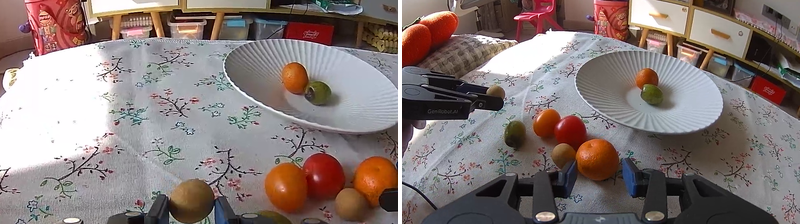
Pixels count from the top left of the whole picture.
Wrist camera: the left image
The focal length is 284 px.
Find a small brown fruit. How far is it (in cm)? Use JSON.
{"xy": [192, 201], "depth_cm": 14.6}
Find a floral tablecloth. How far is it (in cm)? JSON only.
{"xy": [108, 121], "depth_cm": 27.9}
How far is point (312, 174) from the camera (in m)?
0.202
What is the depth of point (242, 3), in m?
1.129
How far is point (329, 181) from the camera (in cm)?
19.6
